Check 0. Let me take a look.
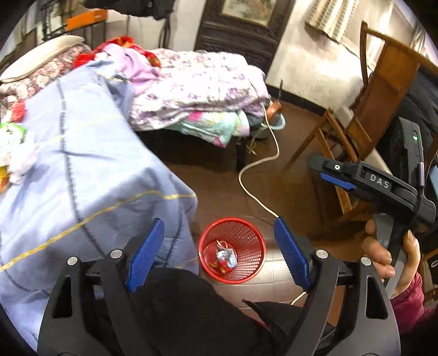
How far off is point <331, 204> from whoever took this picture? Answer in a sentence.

The distance between the camera and point <331, 204> comes out to 898 mm.

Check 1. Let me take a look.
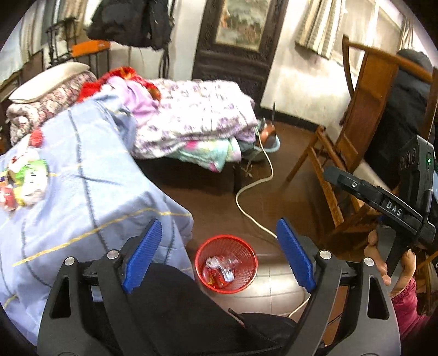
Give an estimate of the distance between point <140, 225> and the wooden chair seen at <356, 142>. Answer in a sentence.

As the crow flies, point <140, 225> to the wooden chair seen at <356, 142> is 769 mm.

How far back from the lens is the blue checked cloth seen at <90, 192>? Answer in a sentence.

The distance between the lens and the blue checked cloth seen at <90, 192> is 221 mm.

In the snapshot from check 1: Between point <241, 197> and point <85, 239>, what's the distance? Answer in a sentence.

Taking depth into account, point <241, 197> and point <85, 239> are 799 mm apart.

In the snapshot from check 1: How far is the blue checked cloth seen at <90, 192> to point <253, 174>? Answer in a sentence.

The real-world distance between the blue checked cloth seen at <90, 192> and point <253, 174> is approximately 941 mm.

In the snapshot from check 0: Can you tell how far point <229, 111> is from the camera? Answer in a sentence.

In camera coordinates, point <229, 111> has a depth of 597 mm.

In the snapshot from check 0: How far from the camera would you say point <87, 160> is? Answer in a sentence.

Measured from the camera, point <87, 160> is 163 mm away.

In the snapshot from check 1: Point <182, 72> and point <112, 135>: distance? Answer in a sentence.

Taking depth into account, point <182, 72> and point <112, 135> are 1342 mm apart.

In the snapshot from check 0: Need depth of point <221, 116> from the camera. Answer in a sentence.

Point <221, 116> has a depth from the camera of 590 mm.

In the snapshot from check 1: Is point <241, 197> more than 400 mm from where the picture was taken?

yep

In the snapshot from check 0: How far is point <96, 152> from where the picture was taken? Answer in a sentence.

Along the camera's viewing axis, point <96, 152> is 172 mm out.

